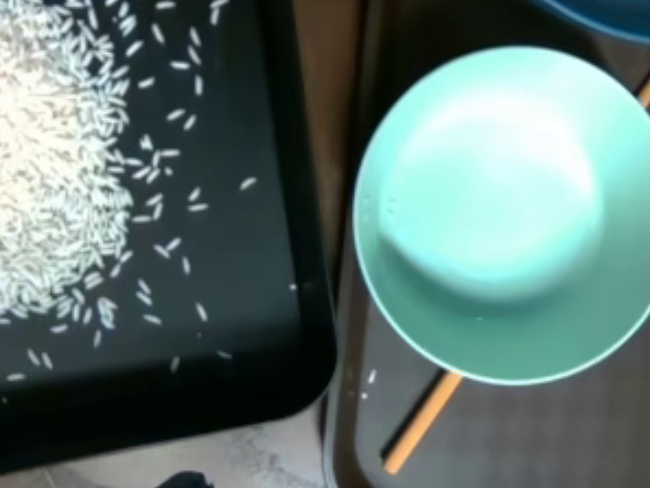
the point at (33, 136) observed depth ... 27 cm
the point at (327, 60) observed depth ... 28 cm
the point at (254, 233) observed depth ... 29 cm
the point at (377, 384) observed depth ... 30 cm
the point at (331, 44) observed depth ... 28 cm
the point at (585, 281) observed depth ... 28 cm
